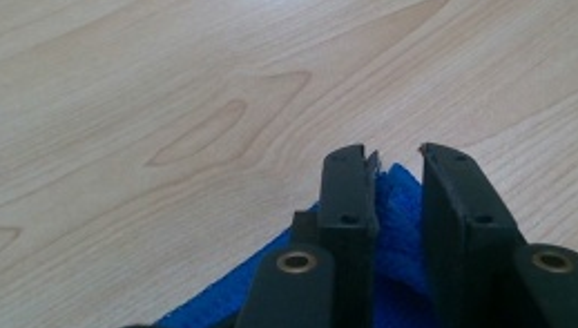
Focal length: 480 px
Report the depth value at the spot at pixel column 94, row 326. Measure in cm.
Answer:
Somewhere near 12.9 cm.
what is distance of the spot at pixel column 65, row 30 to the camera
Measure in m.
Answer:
Roughly 0.178 m.
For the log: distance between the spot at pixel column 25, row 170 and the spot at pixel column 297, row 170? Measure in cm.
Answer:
About 8.0 cm apart.
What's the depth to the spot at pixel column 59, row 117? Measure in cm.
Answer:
The spot at pixel column 59, row 117 sits about 16.0 cm away.
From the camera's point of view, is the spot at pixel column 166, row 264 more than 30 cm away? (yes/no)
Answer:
No.
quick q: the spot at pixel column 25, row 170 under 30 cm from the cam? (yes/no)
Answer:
Yes.
